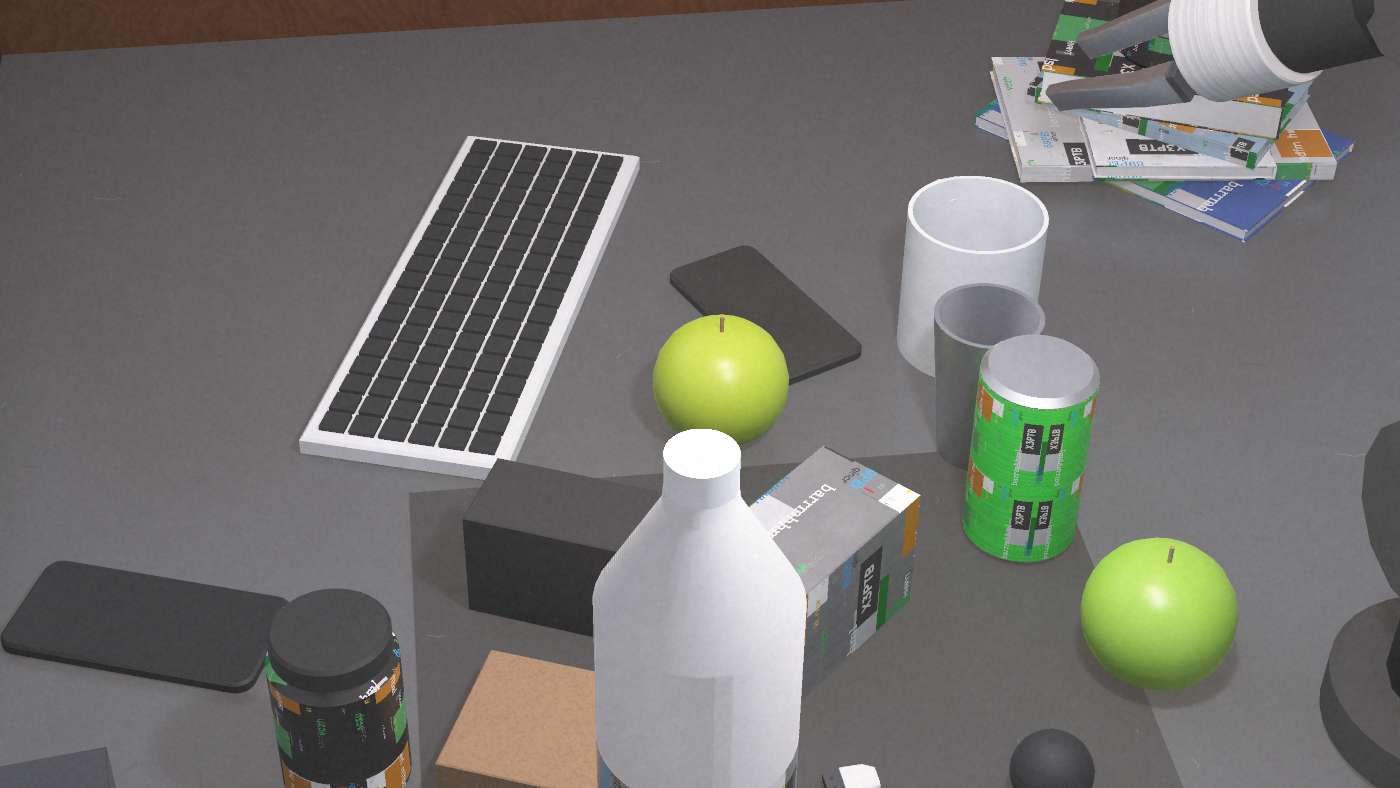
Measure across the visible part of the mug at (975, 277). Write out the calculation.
Physical size: about 8.6 cm
Endpoints: (902, 271), (1039, 283)
Apparent size = sqrt((1039 - 902)^2 + (283 - 271)^2) = 138 px
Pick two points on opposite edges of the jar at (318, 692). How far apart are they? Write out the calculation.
Physical size: about 6.4 cm
Endpoints: (270, 698), (403, 684)
Apparent size = sqrt((403 - 270)^2 + (698 - 684)^2) = 134 px
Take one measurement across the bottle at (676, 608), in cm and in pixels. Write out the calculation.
Physical size: about 8.6 cm
Endpoints: (593, 608), (805, 608)
Apparent size = 805 - 593 = 212 px
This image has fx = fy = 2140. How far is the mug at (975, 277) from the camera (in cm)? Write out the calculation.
Depth = focal length * physical size / apparent size = 2140 * 8.6 / 138 = 133.4 cm
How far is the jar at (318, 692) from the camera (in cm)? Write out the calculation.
Depth = focal length * physical size / apparent size = 2140 * 6.4 / 134 = 102.2 cm
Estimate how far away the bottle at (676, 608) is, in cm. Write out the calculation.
Depth = focal length * physical size / apparent size = 2140 * 8.6 / 212 = 86.8 cm
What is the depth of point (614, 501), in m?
1.171
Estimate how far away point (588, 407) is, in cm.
134.7
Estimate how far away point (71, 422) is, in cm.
133.0
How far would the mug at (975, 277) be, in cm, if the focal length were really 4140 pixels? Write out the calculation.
Depth = focal length * physical size / apparent size = 4140 * 8.6 / 138 = 258.0 cm
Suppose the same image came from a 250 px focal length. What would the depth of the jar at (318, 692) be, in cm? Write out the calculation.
Depth = focal length * physical size / apparent size = 250 * 6.4 / 134 = 11.9 cm
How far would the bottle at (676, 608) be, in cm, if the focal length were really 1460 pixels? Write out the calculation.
Depth = focal length * physical size / apparent size = 1460 * 8.6 / 212 = 59.2 cm
